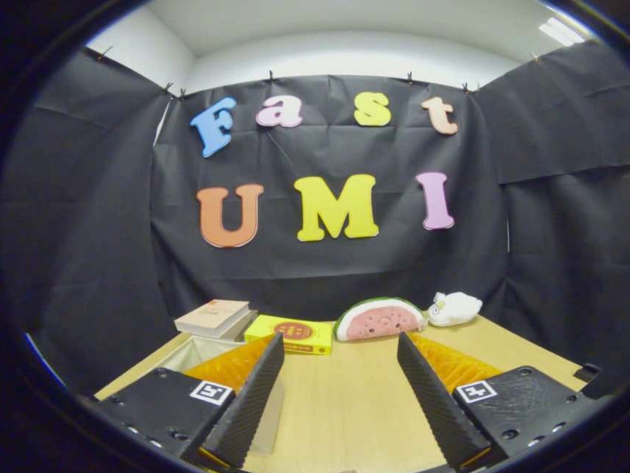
From where the picture was taken, the watermelon-slice plush at column 378, row 320 is about 26.9 inches away.
From the viewpoint of this photo, the small white plush at column 455, row 309 is 25.7 inches away.
The estimated depth of the flat yellow box at column 292, row 333 from the camera is 26.6 inches.
